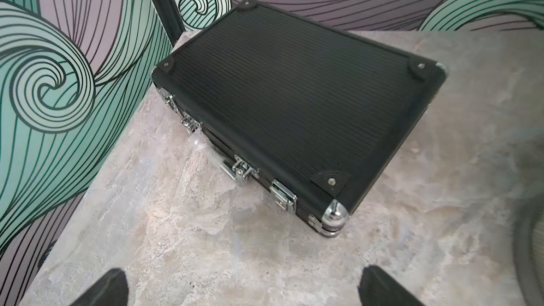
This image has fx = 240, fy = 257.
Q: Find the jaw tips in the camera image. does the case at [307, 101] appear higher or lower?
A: higher
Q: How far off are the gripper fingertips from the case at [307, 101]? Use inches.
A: 7.5
